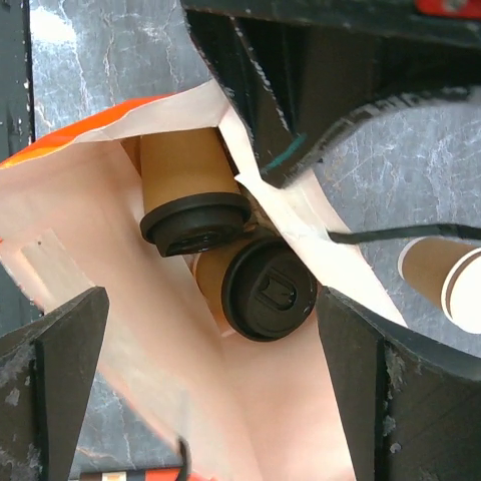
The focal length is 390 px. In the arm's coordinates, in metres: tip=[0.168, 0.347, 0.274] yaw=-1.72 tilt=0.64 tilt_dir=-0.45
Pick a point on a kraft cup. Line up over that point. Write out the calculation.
Kraft cup: at (196, 210)
Going straight down, the gripper lands at: (169, 221)
Offset right in the image: about 0.019 m
Offset up in the image: about 0.008 m
Image right, in the arm's axes = (cos(yaw), sin(yaw)) = (cos(-1.72), sin(-1.72)) = (-0.149, -0.989)
Image up, in the arm's axes = (-sin(yaw), cos(yaw)) = (0.989, -0.149)
Move = offset right * image right + offset up * image up = 0.019 * (-0.149, -0.989) + 0.008 * (0.989, -0.149) = (0.005, -0.020) m
Target = tip + move = (0.168, 0.347) + (0.005, -0.020) = (0.173, 0.327) m
Length of the move = sqrt(0.005^2 + (-0.020)^2) = 0.021 m
Lined up to begin with (within 0.02 m)? 0.021 >= 0.02, so no
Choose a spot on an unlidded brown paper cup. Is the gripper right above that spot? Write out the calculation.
Unlidded brown paper cup: at (477, 285)
Going straight down, the gripper lands at: (169, 221)
Offset right in the image: about 0.301 m
Offset up in the image: about -0.081 m
Image right, in the arm's axes = (cos(yaw), sin(yaw)) = (cos(-1.72), sin(-1.72)) = (-0.149, -0.989)
Image up, in the arm's axes = (-sin(yaw), cos(yaw)) = (0.989, -0.149)
Move = offset right * image right + offset up * image up = 0.301 * (-0.149, -0.989) + (-0.081) * (0.989, -0.149) = (-0.125, -0.286) m
Target = tip + move = (0.168, 0.347) + (-0.125, -0.286) = (0.043, 0.061) m
Length of the move = sqrt((-0.125)^2 + (-0.286)^2) = 0.312 m
Lined up (within 0.02 m)? 0.312 >= 0.02, so no
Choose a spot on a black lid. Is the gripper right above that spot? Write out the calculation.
Black lid: at (271, 288)
Going straight down, the gripper lands at: (169, 221)
Offset right in the image: about 0.076 m
Offset up in the image: about -0.055 m
Image right, in the arm's axes = (cos(yaw), sin(yaw)) = (cos(-1.72), sin(-1.72)) = (-0.149, -0.989)
Image up, in the arm's axes = (-sin(yaw), cos(yaw)) = (0.989, -0.149)
Move = offset right * image right + offset up * image up = 0.076 * (-0.149, -0.989) + (-0.055) * (0.989, -0.149) = (-0.066, -0.067) m
Target = tip + move = (0.168, 0.347) + (-0.066, -0.067) = (0.102, 0.280) m
Length of the move = sqrt((-0.066)^2 + (-0.067)^2) = 0.094 m
Lined up (within 0.02 m)? 0.094 >= 0.02, so no
